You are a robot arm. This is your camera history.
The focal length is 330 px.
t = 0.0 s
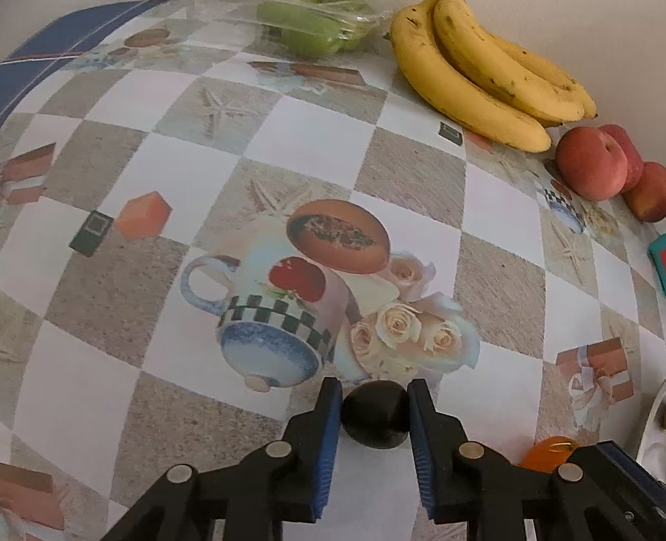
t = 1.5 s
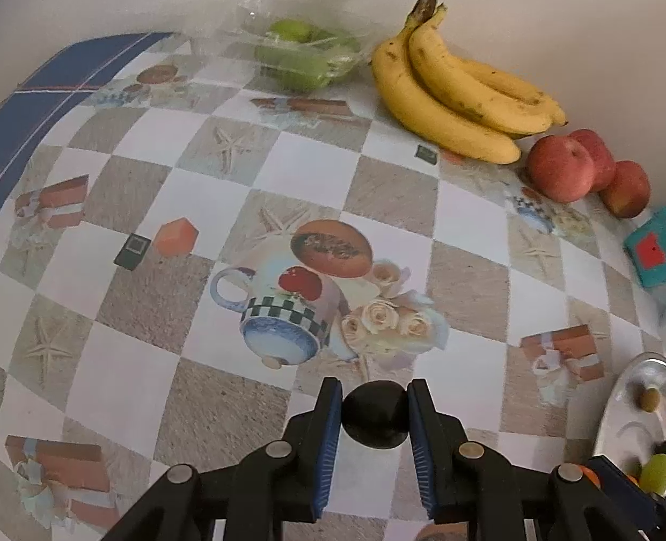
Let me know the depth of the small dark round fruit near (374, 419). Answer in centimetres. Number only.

10.5

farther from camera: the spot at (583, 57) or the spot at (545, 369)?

spot at (583, 57)

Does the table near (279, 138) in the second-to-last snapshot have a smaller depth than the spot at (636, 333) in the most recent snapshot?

Yes.

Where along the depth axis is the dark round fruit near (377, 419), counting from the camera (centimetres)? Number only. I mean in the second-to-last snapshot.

10.6

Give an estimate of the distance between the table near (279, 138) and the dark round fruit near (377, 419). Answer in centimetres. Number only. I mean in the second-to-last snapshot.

16.0

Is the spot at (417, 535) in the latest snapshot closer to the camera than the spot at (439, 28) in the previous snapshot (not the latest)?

Yes.

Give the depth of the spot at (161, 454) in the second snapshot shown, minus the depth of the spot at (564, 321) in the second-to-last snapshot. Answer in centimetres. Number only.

-3.3

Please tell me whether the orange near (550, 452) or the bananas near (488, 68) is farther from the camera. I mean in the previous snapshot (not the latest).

bananas

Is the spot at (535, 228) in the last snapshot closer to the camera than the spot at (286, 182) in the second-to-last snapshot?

No.

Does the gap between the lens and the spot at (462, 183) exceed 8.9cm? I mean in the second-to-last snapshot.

Yes.

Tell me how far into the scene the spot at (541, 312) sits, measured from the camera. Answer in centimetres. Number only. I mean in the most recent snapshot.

21.5

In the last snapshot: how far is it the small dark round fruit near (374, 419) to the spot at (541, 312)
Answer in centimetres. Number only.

18.3

